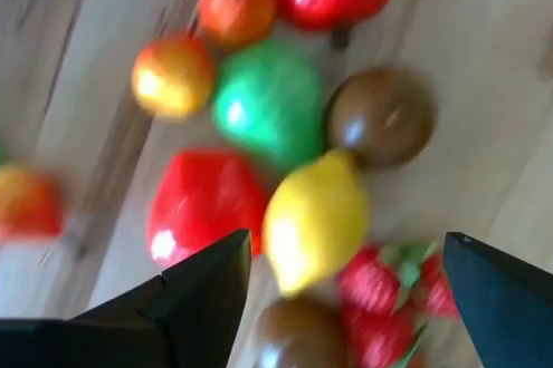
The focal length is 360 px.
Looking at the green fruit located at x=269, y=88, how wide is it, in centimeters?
Just about 4.8 centimeters.
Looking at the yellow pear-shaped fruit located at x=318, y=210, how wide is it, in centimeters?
Just about 4.9 centimeters.
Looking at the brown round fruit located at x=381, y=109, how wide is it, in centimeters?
Just about 4.6 centimeters.
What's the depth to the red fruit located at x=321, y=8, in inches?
5.9 inches, roughly.
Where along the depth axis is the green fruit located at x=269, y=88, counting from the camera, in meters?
It's about 0.150 meters away.
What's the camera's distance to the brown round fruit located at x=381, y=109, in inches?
Depth: 5.9 inches.
